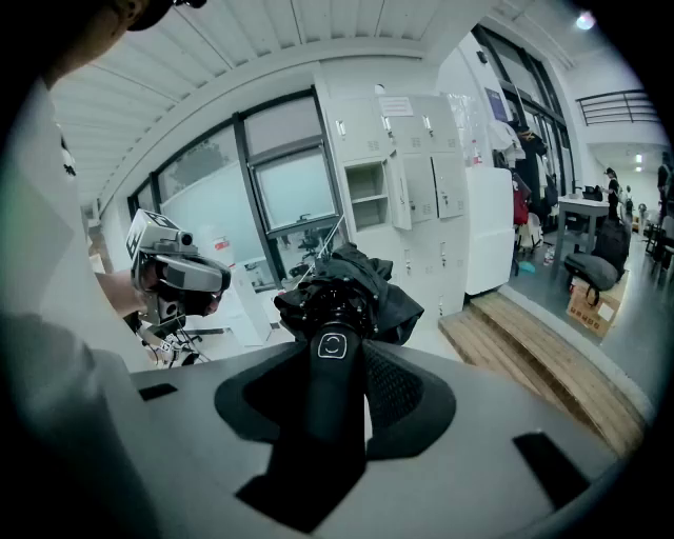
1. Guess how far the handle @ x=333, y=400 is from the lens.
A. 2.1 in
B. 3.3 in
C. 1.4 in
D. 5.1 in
B.
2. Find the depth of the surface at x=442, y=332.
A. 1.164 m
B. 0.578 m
A.
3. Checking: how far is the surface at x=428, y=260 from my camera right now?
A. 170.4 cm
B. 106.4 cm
B.
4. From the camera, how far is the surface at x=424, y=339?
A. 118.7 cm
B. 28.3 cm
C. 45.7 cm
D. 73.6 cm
A.
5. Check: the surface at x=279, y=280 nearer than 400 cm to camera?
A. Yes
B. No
A.
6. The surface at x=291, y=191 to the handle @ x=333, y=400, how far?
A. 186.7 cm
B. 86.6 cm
A.
